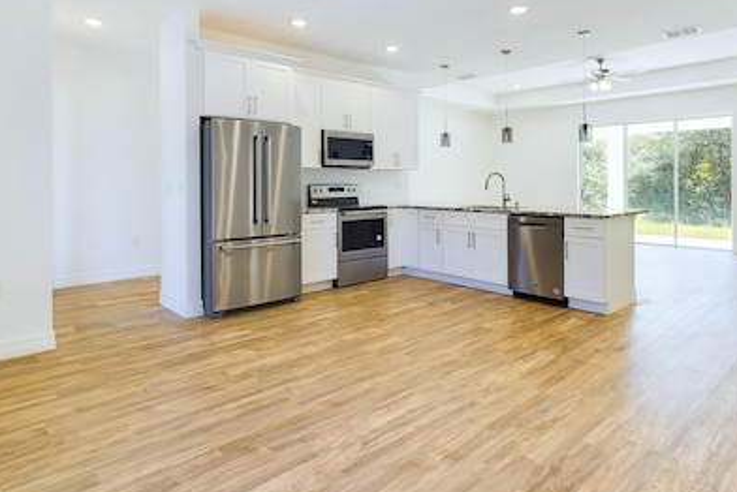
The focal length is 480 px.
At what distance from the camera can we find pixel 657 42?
209 inches

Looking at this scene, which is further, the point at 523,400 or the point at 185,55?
the point at 185,55

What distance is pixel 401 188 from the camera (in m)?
7.23

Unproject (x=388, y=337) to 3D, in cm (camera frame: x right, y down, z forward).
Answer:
(18, 72, 398)

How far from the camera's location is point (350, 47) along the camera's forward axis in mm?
5639

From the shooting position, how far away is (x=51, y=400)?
3.01m

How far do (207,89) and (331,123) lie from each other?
1678 mm

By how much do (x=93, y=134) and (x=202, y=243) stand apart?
2552mm

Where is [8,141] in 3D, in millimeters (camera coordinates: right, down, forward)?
(-2569, -774, 3588)

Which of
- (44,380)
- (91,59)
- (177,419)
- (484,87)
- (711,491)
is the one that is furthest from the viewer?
(484,87)

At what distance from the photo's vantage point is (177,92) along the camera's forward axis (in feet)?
15.1

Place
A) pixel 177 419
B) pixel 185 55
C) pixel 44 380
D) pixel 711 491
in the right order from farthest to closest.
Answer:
pixel 185 55, pixel 44 380, pixel 177 419, pixel 711 491

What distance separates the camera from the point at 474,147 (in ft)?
34.7

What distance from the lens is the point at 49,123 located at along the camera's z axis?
372 cm

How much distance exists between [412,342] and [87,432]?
214 cm

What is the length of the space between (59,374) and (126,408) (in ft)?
2.78

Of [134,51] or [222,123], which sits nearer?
[222,123]

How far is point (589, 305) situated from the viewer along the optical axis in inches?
178

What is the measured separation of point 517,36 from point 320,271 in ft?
11.4

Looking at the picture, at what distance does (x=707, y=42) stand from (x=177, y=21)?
6.39 metres

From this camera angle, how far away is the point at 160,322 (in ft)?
14.8

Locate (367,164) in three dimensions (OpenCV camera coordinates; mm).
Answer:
(12, -1092, 6184)

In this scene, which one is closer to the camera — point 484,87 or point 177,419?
point 177,419
